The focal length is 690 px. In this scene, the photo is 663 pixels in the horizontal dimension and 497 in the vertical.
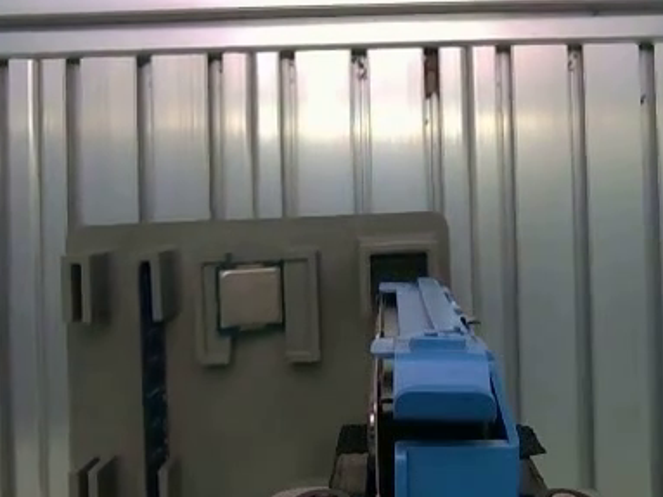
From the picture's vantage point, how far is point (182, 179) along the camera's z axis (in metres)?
0.386

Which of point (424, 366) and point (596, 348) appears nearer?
point (424, 366)

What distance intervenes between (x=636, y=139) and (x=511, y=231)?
0.086 metres

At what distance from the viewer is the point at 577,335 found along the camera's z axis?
37.5 cm

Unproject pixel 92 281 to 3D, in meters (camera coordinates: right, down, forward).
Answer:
(-0.122, 0.016, 0.366)

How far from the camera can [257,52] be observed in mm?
379

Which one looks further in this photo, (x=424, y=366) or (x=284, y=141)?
(x=284, y=141)

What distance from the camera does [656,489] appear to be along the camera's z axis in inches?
14.80

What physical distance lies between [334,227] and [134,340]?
124mm

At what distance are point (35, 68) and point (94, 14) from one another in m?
0.045

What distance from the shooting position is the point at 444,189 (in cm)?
37.5

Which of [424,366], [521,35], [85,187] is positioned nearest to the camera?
[424,366]

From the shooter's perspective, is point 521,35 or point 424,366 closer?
point 424,366

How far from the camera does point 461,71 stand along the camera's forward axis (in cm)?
37.1

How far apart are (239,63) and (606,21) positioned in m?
0.205

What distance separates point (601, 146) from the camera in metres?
0.367

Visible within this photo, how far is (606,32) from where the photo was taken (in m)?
0.362

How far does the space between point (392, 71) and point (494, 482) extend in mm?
291

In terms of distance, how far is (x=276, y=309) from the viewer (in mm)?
370

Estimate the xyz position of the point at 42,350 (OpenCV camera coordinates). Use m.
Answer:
(-0.160, 0.056, 0.400)

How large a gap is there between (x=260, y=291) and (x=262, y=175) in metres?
0.064

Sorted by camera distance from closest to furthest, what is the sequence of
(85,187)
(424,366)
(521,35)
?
(424,366) → (521,35) → (85,187)

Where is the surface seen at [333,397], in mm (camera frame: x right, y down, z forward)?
(2, 79, 377)
